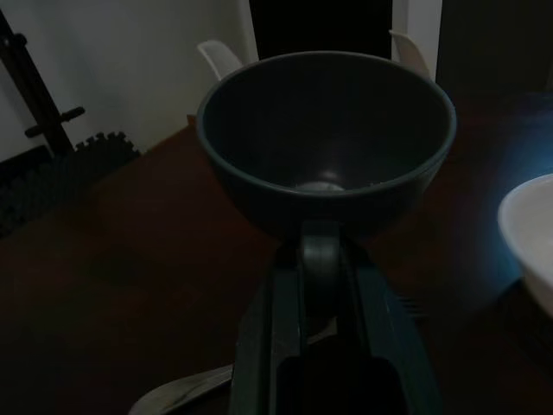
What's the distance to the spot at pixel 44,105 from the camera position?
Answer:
approximately 118.4 centimetres
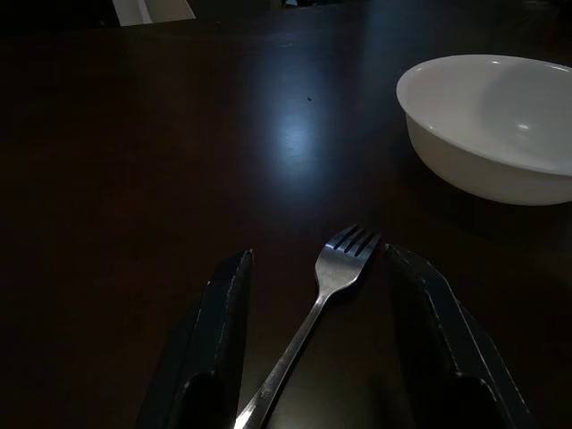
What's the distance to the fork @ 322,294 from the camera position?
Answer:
approximately 17.8 centimetres
